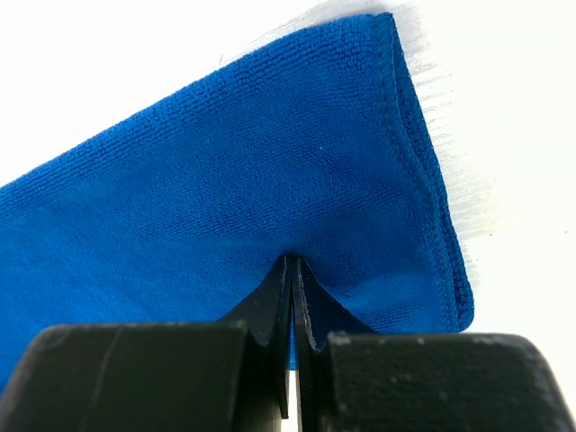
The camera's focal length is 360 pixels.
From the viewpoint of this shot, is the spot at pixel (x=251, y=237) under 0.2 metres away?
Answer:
Yep.
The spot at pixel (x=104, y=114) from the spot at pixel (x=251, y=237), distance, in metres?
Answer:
0.068 metres.
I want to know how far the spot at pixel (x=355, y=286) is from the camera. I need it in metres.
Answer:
0.146 metres.
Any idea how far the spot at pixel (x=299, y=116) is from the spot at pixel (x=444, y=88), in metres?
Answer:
0.045 metres.
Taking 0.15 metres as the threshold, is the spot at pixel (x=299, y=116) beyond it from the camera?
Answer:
Nope.
